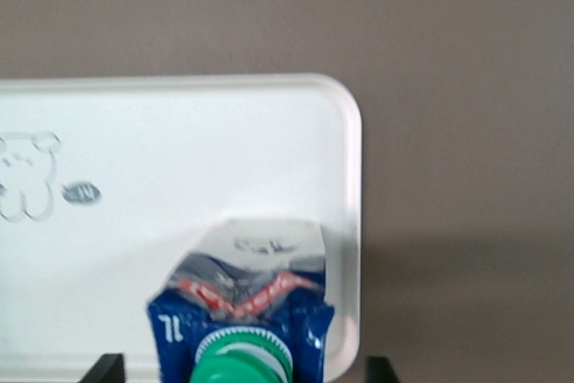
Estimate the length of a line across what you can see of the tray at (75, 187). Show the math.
Real size ≈ 22.7 cm
Edges: (142, 78), (146, 382)
Size in the image = √((146 − 142)² + (382 − 78)²) = 304 px
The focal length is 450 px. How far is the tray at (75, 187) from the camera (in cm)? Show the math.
Distance from the camera = focal length × real size ÷ size in the image = 450 × 22.7 ÷ 304 = 33.6 cm
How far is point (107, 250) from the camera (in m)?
0.333
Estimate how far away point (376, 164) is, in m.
0.322
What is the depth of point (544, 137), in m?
0.316
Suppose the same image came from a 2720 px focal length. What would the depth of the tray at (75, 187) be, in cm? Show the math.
Distance from the camera = focal length × real size ÷ size in the image = 2720 × 22.7 ÷ 304 = 203.1 cm
